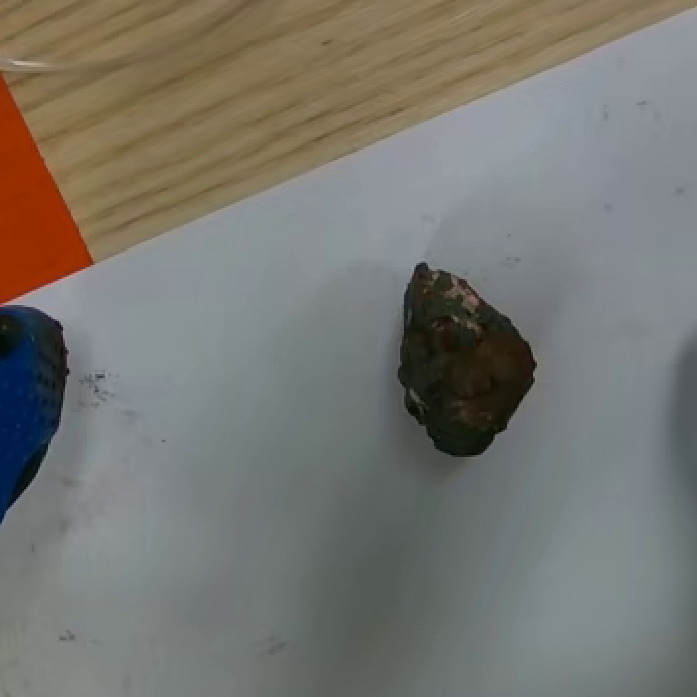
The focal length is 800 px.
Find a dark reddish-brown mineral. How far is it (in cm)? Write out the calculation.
Pixel: (463, 358)
Opposite edges: (404, 321), (511, 417)
Size in pixels = √((511 - 404)² + (417 - 321)²) = 144 px
True size ≈ 2.0 cm
Depth = focal length · true size / size in pixels = 800 · 2.0 / 144 = 11.1 cm
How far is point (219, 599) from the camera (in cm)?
14.0
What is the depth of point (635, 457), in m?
0.130
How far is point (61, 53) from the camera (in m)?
0.115
